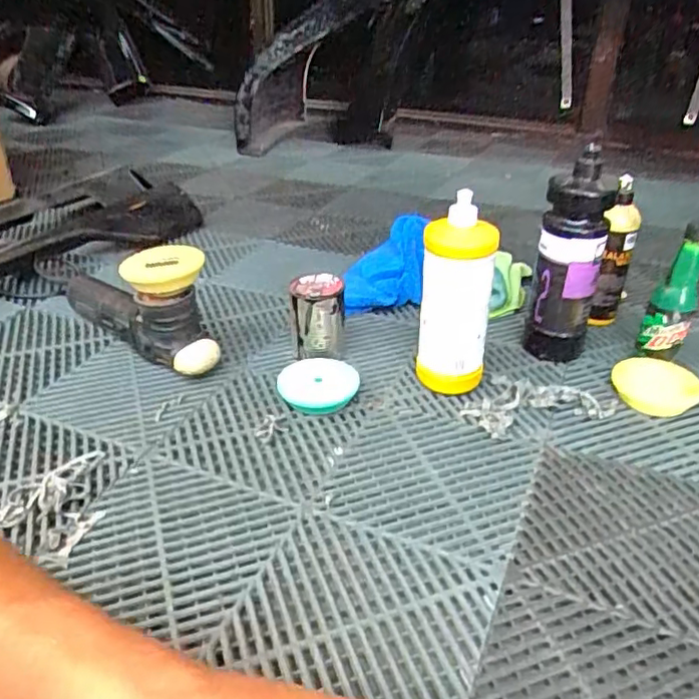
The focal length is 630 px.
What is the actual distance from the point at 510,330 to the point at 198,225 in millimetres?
667

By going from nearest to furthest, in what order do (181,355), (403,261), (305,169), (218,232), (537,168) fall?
(181,355)
(403,261)
(218,232)
(537,168)
(305,169)

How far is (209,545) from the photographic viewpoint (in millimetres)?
591

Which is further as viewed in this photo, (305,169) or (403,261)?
(305,169)

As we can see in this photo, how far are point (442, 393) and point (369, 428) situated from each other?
119mm

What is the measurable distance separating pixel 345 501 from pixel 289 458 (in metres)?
0.10

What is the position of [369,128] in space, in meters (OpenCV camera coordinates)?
(0.089, -0.978, 2.795)

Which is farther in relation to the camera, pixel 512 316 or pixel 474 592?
pixel 512 316

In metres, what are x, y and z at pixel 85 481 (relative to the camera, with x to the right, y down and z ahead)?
(-0.274, 0.137, 0.655)

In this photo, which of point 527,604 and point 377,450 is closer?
point 527,604

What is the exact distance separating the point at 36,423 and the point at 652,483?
68.7 cm

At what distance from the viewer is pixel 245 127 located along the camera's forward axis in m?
1.83

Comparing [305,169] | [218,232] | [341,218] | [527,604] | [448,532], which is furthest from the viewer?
[305,169]

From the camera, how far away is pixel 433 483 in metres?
0.65

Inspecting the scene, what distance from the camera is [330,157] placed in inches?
73.49

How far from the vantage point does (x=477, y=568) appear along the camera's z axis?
22.11 inches

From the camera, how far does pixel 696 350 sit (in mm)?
863

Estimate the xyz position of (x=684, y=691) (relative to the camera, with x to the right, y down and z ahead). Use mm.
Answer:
(250, 256, 471)

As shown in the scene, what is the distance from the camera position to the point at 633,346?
861 millimetres

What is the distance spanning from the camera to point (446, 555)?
0.57m

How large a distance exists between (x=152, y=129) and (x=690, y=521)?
2066 millimetres

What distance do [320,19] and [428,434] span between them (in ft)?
3.78

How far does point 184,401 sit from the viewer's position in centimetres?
77.4
